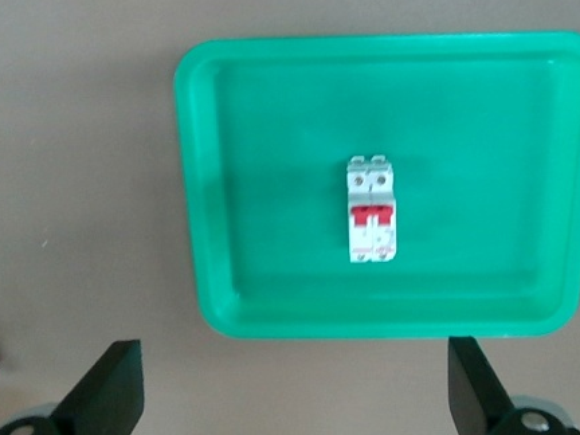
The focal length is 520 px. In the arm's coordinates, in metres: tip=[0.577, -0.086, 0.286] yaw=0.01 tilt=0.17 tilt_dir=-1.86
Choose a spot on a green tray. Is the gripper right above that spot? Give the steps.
Green tray: at (259, 171)
Spot straight below the gripper: (330, 135)
Offset right in the image ≈ -0.061 m
Offset up in the image ≈ -0.032 m
Image right, in the arm's axes = (cos(yaw), sin(yaw)) = (cos(0.01), sin(0.01)) = (1.000, 0.010)
Image up, in the arm's axes = (-sin(yaw), cos(yaw)) = (-0.010, 1.000)
Move = offset right * image right + offset up * image up = -0.061 * (1.000, 0.010) + (-0.032) * (-0.010, 1.000) = (-0.061, -0.033) m
Target = tip + move = (0.577, -0.086) + (-0.061, -0.033) = (0.516, -0.119) m
Length of the move = sqrt((-0.061)^2 + (-0.033)^2) = 0.069 m
Lined up (within 0.02 m)? 0.069 >= 0.02, so no
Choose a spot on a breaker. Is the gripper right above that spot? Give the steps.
Breaker: at (369, 211)
Spot straight below the gripper: (330, 135)
Offset right in the image ≈ 0.032 m
Offset up in the image ≈ -0.041 m
Image right, in the arm's axes = (cos(yaw), sin(yaw)) = (cos(0.01), sin(0.01)) = (1.000, 0.010)
Image up, in the arm's axes = (-sin(yaw), cos(yaw)) = (-0.010, 1.000)
Move = offset right * image right + offset up * image up = 0.032 * (1.000, 0.010) + (-0.041) * (-0.010, 1.000) = (0.032, -0.041) m
Target = tip + move = (0.577, -0.086) + (0.032, -0.041) = (0.609, -0.127) m
Length of the move = sqrt(0.032^2 + (-0.041)^2) = 0.052 m
Lined up (within 0.02 m)? 0.052 >= 0.02, so no
